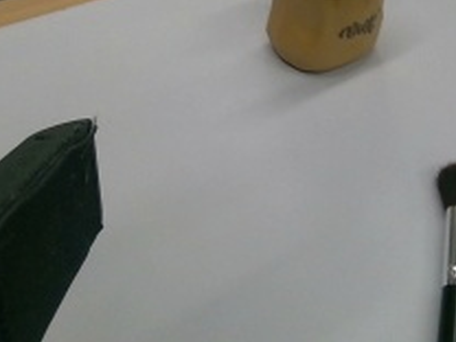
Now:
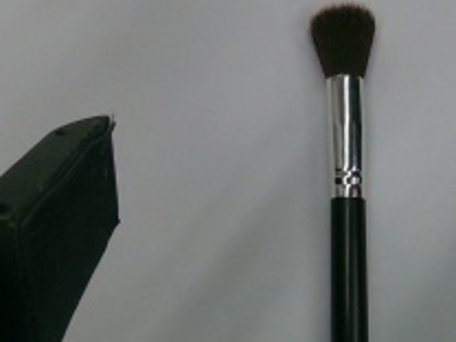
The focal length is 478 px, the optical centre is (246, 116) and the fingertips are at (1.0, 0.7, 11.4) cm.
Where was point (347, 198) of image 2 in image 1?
out of view
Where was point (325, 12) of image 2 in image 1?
[452, 164]
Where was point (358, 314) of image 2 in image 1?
out of view
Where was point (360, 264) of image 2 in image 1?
out of view
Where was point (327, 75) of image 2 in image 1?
[447, 206]
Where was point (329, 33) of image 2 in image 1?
[454, 178]
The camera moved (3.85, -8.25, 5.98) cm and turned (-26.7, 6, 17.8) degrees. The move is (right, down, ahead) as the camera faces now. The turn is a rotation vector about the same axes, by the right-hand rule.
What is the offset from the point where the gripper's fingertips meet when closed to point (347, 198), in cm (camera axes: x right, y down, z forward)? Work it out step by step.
Same point in image 1: out of view, so can't triangulate
Depth ≈ 16.1 cm
Right of the camera = (x - centre x) * depth / focal length = (347 - 246) * 16.1 / 478 = 3.4 cm
Down from the camera = (y - centre y) * depth / focal length = (198 - 116) * 16.1 / 478 = 2.8 cm
From the fingertips = (right, down, depth) - fingertips = (3.4, 2.8, 16.1) - (1.0, 0.7, 11.4) = (2.4, 2.1, 4.7) cm
Is that point where the fingertips would close? no
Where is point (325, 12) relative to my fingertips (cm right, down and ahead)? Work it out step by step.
Same point in image 1: (452, 164)
Lens distortion: small
Without the rotation = (452, 164) rotated by (26.7, -6, -17.8) degrees = (380, -125)
Shift in y = -125 - 12 = -137 px
Pixels from centre = -125 - 116 = -241 px
Depth = (focal length * move down - pixels from centre * move ahead) / shift = (478 * (-8.25) - (-241) * 5.98) / (-137) = (-3943.5 - (-1441.18)) / (-137) = -2502.32 / (-137) = 18.3 cm
Right of the camera = (x - centre x) * depth / focal length = (325 - 246) * 18.3 / 478 = 3.0 cm
Down from the camera = (y - centre y) * depth / focal length = (12 - 116) * 18.3 / 478 = -4.0 cm
From the fingertips = (right, down, depth) - fingertips = (3.0, -4.0, 18.3) - (1.0, 0.7, 11.4) = (2.0, -4.7, 6.9) cm
Is that point where the fingertips would close? no
